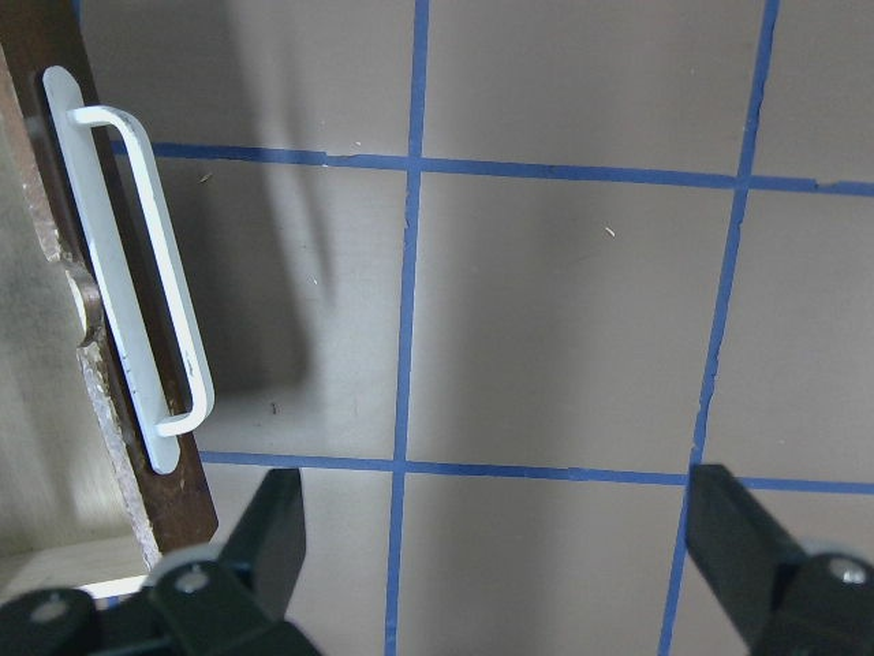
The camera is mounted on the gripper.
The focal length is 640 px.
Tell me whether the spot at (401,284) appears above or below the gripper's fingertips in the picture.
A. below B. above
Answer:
B
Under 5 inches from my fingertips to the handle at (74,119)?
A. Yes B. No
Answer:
B
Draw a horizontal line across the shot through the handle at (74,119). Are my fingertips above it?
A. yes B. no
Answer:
B
